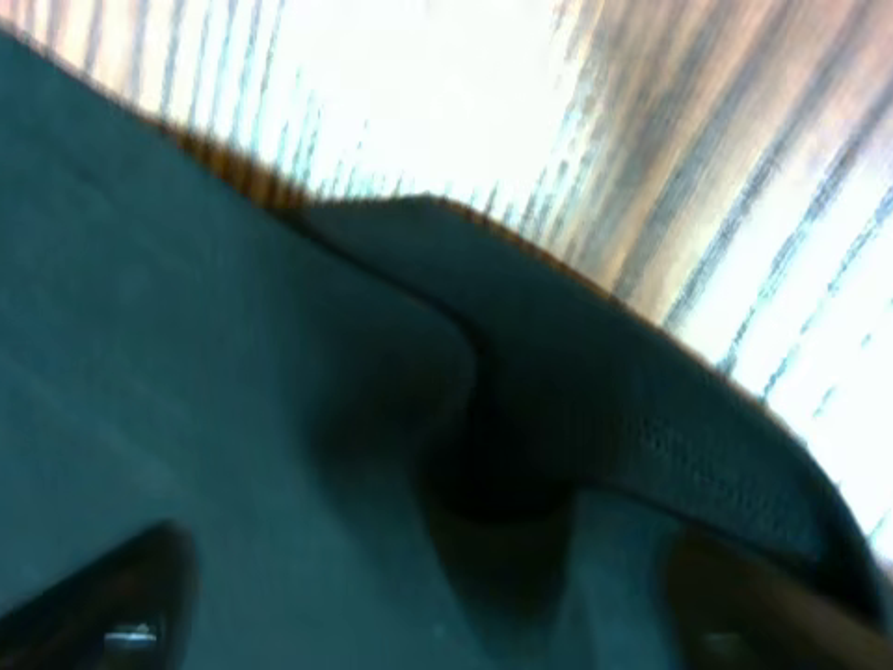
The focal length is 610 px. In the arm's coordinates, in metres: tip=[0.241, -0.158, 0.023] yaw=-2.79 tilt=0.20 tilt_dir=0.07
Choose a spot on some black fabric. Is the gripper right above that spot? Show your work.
Black fabric: pixel (436, 447)
Where the gripper would land: (449, 463)
Gap right in the image ≈ -0.003 m
Gap up in the image ≈ 0.003 m
Image right, in the arm's axes = (cos(yaw), sin(yaw)) = (cos(-2.79), sin(-2.79)) = (-0.939, -0.344)
Image up, in the arm's axes = (-sin(yaw), cos(yaw)) = (0.344, -0.939)
Move = gap right · image right + gap up · image up = -0.003 · (-0.939, -0.344) + 0.003 · (0.344, -0.939) = (0.004, -0.002) m
Target = tip + move = (0.241, -0.158) + (0.004, -0.002) = (0.245, -0.160) m
Distance to move = √(0.004² + (-0.002)²) = 0.004 m
Lined up (within 0.02 m)? 0.004 < 0.02, so yes
